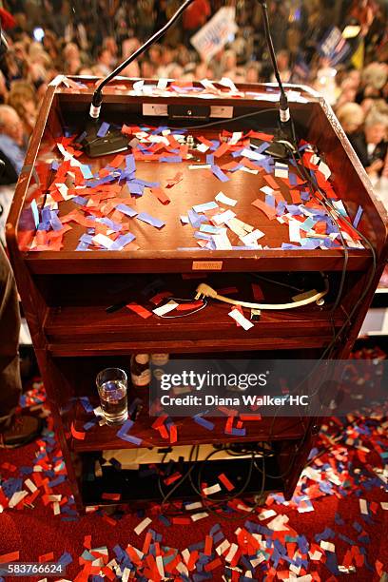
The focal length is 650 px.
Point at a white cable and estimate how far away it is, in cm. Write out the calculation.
Position in the image: (262, 306)
Edges: (195, 297), (324, 296)
Size in the image = sqrt((324 - 195)^2 + (297 - 296)^2) = 129 px
True size ≈ 26.0 cm
Depth = focal length * true size / size in the image = 650 * 26.0 / 129 = 131.0 cm
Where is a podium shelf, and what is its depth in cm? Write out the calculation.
Position in the image: (184, 331)
Edges: (47, 331), (343, 320)
Size in the image = sqrt((343 - 47)^2 + (331 - 320)^2) = 296 px
True size ≈ 58.4 cm
Depth = focal length * true size / size in the image = 650 * 58.4 / 296 = 128.2 cm
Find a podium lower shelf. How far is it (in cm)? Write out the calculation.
Position in the image: (184, 432)
Edges: (72, 439), (306, 428)
Size in the image = sqrt((306 - 72)^2 + (439 - 428)^2) = 234 px
True size ≈ 53.7 cm
Depth = focal length * true size / size in the image = 650 * 53.7 / 234 = 149.2 cm
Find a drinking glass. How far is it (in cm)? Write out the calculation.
Position in the image: (113, 395)
Edges: (109, 368), (117, 423)
Size in the image = sqrt((117 - 109)^2 + (423 - 368)^2) = 56 px
True size ≈ 12.7 cm
Depth = focal length * true size / size in the image = 650 * 12.7 / 56 = 147.4 cm
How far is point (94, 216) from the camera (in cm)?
123.9
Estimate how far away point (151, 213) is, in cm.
125.4
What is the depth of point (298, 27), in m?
1.512
